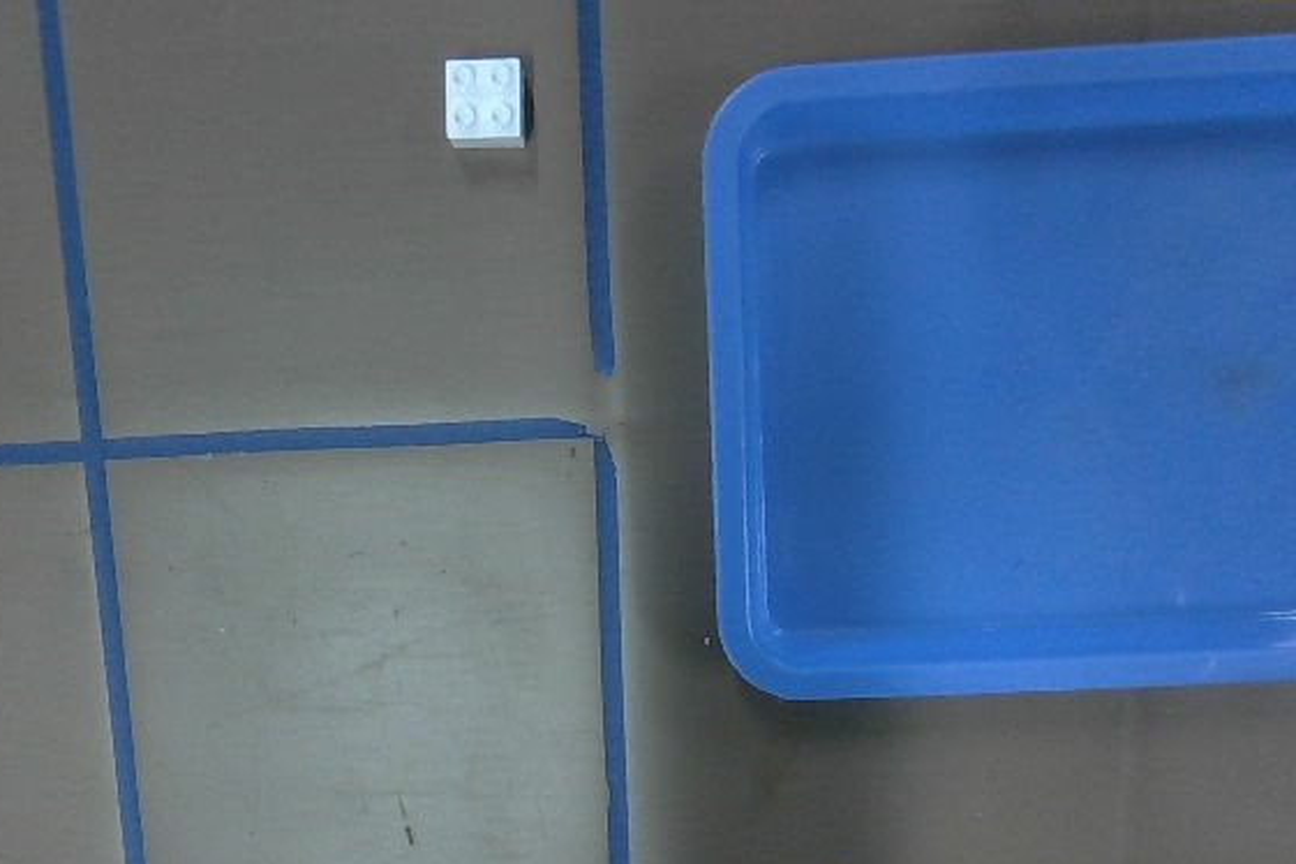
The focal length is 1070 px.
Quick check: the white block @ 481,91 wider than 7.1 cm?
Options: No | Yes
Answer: No
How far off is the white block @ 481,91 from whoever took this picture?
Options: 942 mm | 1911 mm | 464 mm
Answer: 464 mm
